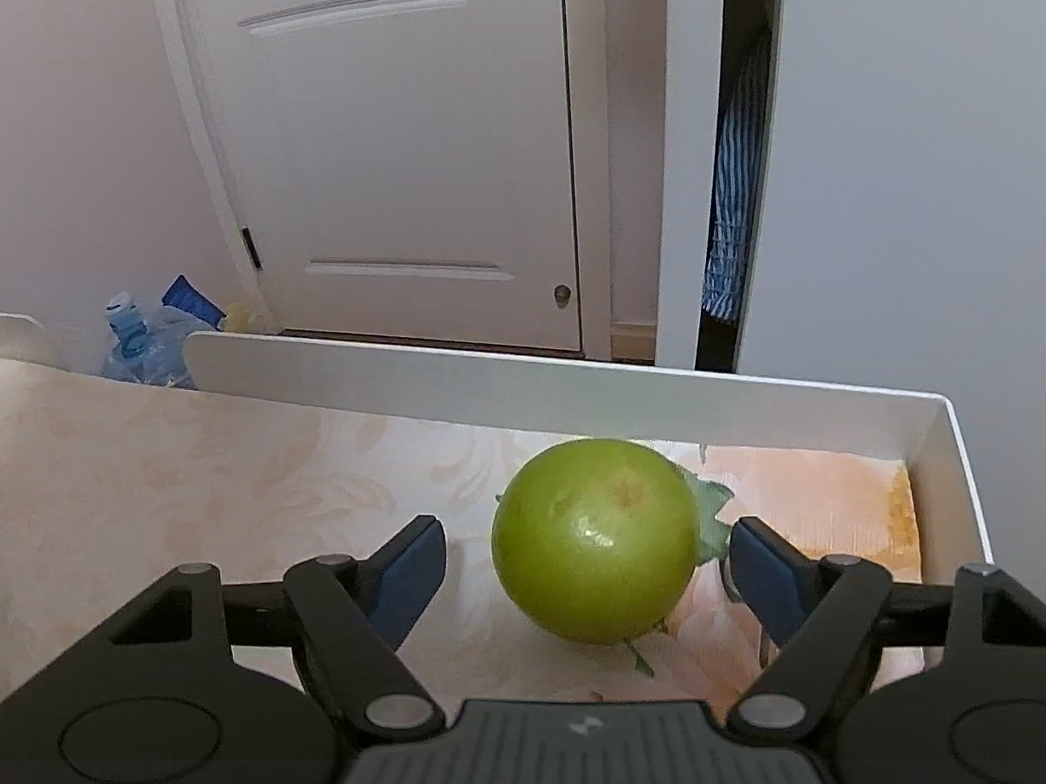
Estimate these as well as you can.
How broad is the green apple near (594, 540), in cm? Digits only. 5.1
